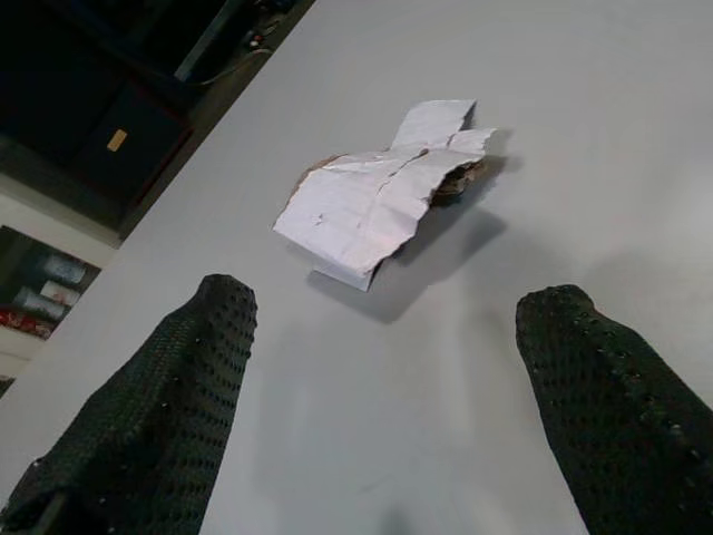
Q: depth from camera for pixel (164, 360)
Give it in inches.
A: Its depth is about 2.6 in.
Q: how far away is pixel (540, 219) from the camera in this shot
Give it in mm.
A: 159 mm or so.
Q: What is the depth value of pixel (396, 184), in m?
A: 0.168 m or so.
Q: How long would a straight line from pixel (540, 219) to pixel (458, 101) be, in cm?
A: It comes to 8.3 cm.
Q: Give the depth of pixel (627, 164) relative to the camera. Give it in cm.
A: 14.6 cm or so.
